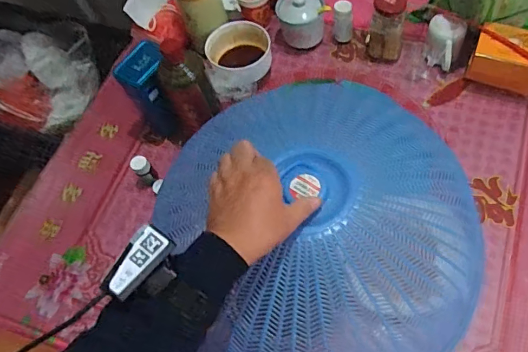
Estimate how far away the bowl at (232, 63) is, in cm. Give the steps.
Endpoints: (236, 21), (236, 102)
True size: about 15.7 cm
Size in pixels = 102 - 21 = 81 px
Focal length: about 420 px
Depth = focal length * true size / size in pixels = 420 * 15.7 / 81 = 81.4 cm
